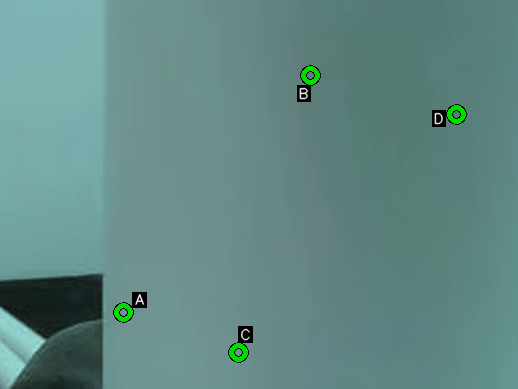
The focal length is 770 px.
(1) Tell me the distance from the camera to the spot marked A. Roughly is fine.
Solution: 2in
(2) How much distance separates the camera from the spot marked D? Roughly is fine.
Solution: 2in
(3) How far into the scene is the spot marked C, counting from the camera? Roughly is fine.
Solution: 2in
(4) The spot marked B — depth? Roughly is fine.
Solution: 2in
